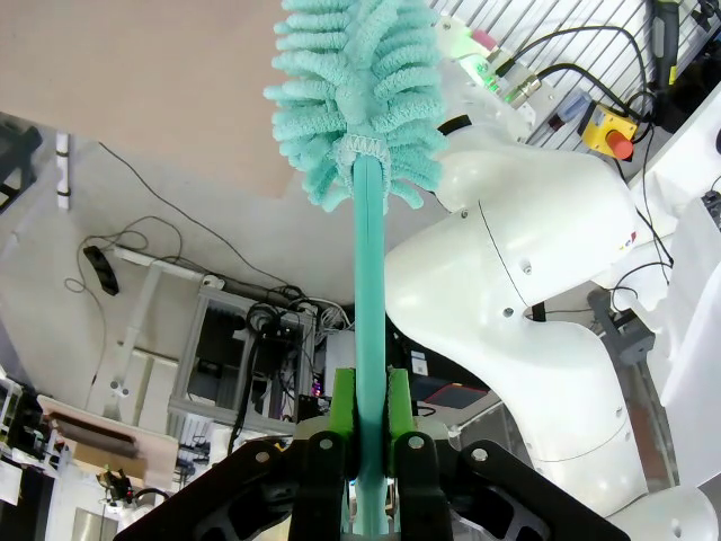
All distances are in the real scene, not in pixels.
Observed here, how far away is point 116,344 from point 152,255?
110.9 centimetres

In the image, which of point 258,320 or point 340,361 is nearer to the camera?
point 258,320

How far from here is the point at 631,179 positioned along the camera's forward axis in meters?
0.604

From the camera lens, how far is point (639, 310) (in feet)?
2.443

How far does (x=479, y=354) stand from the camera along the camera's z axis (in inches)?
13.39

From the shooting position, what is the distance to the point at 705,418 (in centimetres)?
54.3

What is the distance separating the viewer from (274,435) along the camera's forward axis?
1.572 m

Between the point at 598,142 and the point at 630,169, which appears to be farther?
the point at 630,169

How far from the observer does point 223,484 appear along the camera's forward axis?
0.088 m

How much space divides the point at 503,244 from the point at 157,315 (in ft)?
7.672

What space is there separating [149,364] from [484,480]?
291.9 cm

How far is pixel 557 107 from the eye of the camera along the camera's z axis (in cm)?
59.4

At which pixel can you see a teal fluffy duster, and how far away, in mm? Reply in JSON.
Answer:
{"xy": [361, 90], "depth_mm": 127}

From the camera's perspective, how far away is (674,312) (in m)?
0.600

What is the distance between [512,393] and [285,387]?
1.739m

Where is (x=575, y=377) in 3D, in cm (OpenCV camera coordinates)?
(17.7, 8.4, 30.9)

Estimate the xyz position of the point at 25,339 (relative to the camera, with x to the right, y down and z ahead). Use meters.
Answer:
(-2.811, 0.511, 2.508)

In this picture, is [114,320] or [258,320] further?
[114,320]
